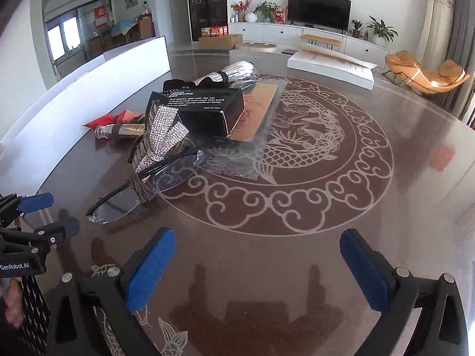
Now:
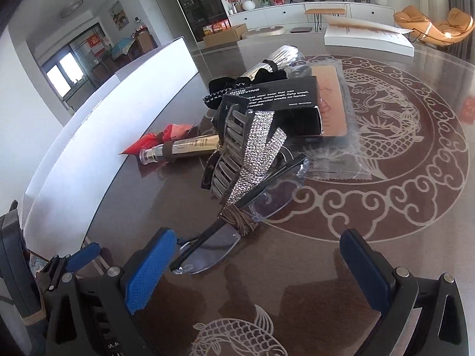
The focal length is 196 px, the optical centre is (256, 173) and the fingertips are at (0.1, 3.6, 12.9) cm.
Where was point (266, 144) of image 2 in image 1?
[167, 132]
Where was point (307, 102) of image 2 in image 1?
[217, 107]
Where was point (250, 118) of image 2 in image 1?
[157, 111]
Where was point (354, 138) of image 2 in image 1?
[260, 146]
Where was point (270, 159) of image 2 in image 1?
[169, 145]
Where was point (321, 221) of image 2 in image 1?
[202, 205]
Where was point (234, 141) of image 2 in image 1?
[149, 127]
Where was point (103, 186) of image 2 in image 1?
[63, 149]
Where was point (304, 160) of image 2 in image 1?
[197, 152]
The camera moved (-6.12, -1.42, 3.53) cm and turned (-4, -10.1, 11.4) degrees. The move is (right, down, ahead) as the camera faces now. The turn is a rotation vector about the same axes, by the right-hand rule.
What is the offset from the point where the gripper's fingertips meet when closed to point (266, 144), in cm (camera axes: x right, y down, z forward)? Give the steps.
In image 1: (167, 132)
Lens distortion: too large to triangulate
Depth ≈ 12.6 cm
Right of the camera = (x - centre x) · depth / focal length = (266 - 256) · 12.6 / 196 = 0.6 cm
Down from the camera = (y - centre y) · depth / focal length = (144 - 173) · 12.6 / 196 = -1.9 cm
Offset = (right, down, depth) - fingertips = (0.6, -1.9, 12.6) - (0.1, 3.6, 12.9) = (0.5, -5.5, -0.3) cm
Would closing now pinch that exact spot? no
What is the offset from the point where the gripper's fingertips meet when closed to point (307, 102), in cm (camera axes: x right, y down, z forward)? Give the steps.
In image 1: (217, 107)
Lens distortion: too large to triangulate
Depth ≈ 14.9 cm
Right of the camera ≈ 4.2 cm
Down from the camera ≈ -5.8 cm
Offset = (right, down, depth) - fingertips = (4.2, -5.8, 14.9) - (0.1, 3.6, 12.9) = (4.1, -9.4, 2.0) cm
Would closing now pinch that exact spot? no
